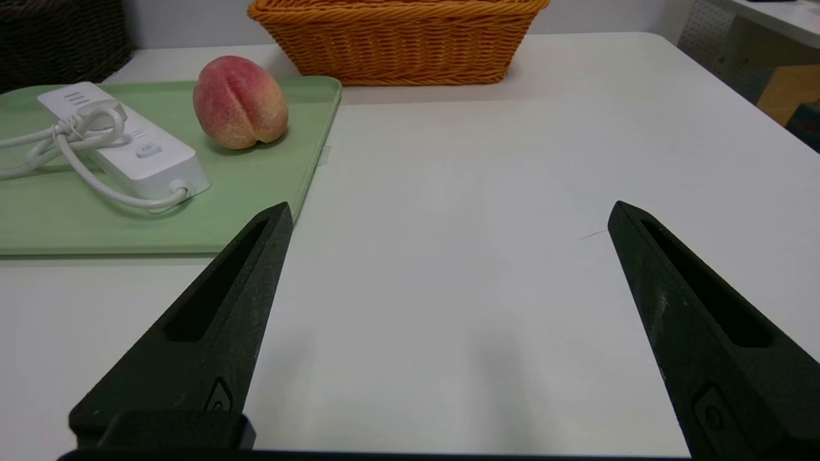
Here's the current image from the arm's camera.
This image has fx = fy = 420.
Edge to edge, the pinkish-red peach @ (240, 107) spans 0.069m.
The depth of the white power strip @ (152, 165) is 0.289m.
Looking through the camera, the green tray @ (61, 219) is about 0.299m away.
